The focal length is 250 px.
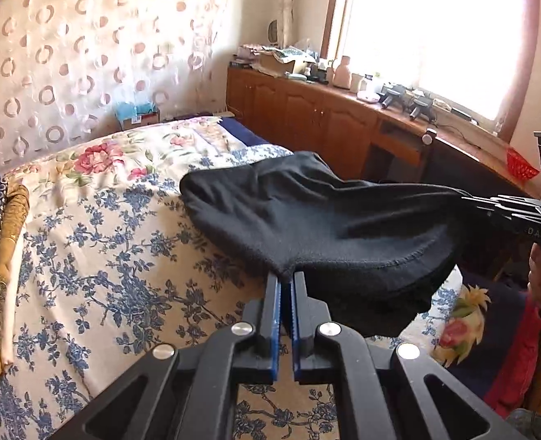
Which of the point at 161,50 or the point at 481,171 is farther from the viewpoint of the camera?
the point at 161,50

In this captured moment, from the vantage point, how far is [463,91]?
3.532 feet

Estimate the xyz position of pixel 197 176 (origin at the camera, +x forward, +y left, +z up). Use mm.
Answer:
(364, 109, 64)

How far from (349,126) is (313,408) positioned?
1401mm

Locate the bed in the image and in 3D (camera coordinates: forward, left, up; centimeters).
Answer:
[95, 237], at (28.5, 23.9, -2.5)

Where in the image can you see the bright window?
(432,23)

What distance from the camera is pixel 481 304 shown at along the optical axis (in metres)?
0.483

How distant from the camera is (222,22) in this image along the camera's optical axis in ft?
5.362

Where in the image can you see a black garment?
[321,221]

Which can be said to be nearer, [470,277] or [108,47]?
[470,277]

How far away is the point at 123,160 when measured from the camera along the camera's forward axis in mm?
952

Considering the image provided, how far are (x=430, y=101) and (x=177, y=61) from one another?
1846 mm

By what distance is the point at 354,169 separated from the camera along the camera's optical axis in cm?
141.0

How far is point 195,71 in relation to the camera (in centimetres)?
178.3

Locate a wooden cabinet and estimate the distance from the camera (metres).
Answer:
[309, 114], 1.506 metres

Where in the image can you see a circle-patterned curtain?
(82, 51)

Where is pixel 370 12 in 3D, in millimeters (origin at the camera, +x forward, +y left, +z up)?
(1273, -706, 1513)

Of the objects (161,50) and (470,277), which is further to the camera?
(161,50)

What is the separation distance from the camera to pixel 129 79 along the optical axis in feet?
4.937

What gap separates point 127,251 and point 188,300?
0.357 ft

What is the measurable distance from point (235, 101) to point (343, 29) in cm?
111.8

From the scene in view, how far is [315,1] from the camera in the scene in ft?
4.698
